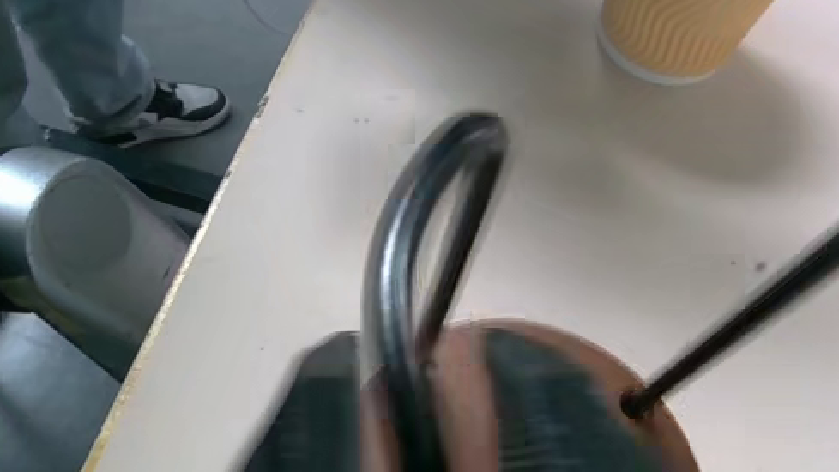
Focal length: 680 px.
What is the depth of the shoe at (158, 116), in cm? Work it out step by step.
Real size ≈ 7.8 cm
Endpoints: (154, 89), (163, 140)
Size in pixels = sqrt((163 - 154)^2 + (140 - 89)^2) = 52 px
Depth = focal length * real size / size in pixels = 680 * 7.8 / 52 = 102.0 cm
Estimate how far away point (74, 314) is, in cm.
38.8
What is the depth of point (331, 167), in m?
0.250
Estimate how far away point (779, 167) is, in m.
0.255
